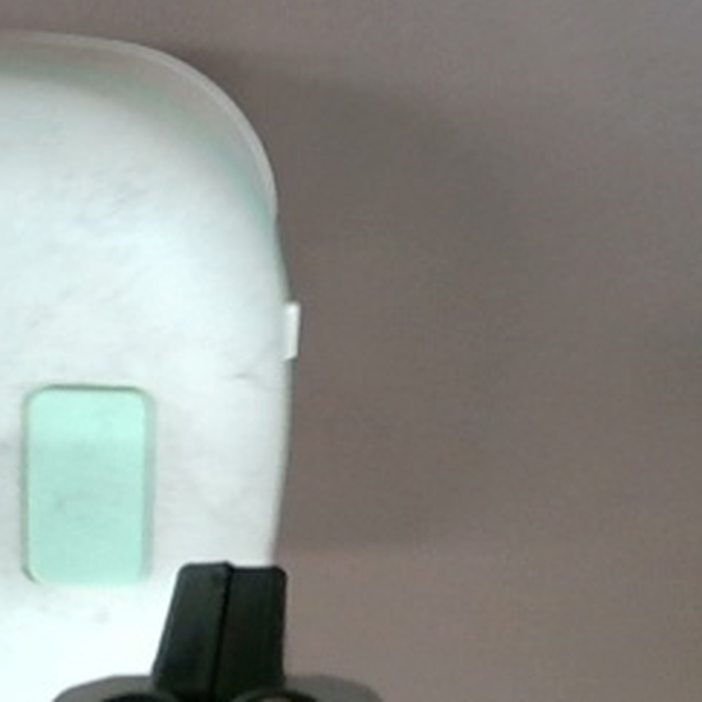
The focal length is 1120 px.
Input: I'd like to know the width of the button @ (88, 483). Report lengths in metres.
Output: I'd say 0.025 m.
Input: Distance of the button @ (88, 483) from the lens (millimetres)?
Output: It's about 217 mm away.
